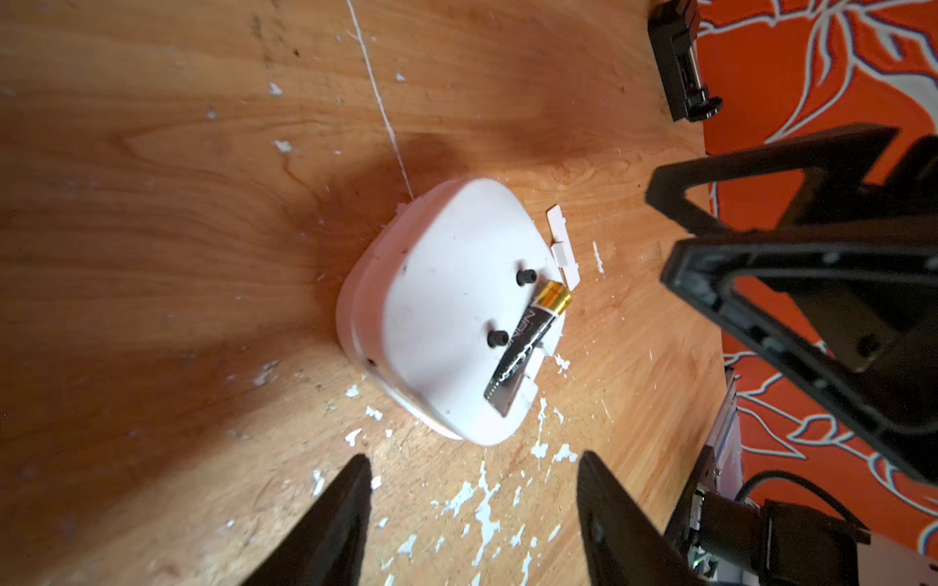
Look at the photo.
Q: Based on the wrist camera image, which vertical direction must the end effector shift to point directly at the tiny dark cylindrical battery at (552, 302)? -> up
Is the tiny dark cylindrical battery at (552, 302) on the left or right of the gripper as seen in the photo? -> right
